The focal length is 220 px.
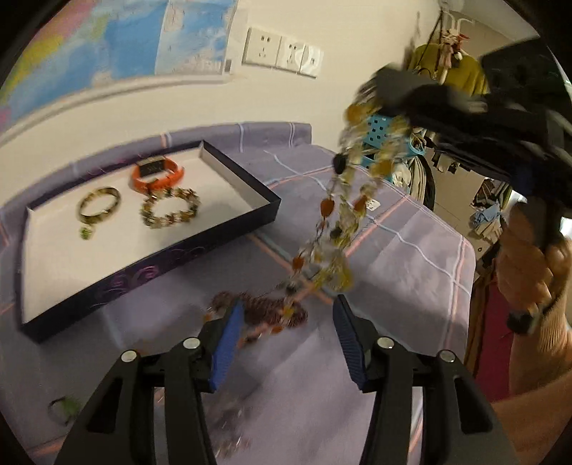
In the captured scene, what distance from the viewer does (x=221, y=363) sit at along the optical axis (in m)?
0.074

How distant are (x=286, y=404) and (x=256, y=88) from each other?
1.728 ft

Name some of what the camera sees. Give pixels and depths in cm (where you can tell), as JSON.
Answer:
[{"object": "dark blue tray", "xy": [150, 275], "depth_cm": 15.6}, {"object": "blue chair", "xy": [379, 132]}, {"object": "beaded bracelet", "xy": [170, 213]}, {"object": "bangle", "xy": [98, 207]}, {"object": "orange watch", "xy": [157, 174], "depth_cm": 25.8}]

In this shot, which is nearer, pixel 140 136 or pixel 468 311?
pixel 468 311

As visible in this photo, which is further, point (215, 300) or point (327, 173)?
point (327, 173)

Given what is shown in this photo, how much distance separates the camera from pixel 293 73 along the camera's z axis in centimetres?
41.5

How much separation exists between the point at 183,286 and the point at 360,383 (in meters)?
0.154

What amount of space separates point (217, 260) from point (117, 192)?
0.543ft

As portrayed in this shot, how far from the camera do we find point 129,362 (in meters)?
0.058

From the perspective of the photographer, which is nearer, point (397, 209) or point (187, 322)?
point (187, 322)

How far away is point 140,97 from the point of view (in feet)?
0.754

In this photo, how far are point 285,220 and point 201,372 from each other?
8.38 inches

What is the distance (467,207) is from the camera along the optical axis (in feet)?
4.760

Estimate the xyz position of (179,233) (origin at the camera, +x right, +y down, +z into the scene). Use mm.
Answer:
(-108, -13, 203)

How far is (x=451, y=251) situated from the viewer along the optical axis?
0.975 ft

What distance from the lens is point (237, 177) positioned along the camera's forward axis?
0.272 m

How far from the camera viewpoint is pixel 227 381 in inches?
4.82

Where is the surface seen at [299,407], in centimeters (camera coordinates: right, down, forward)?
(0.9, 10.7, 11.8)
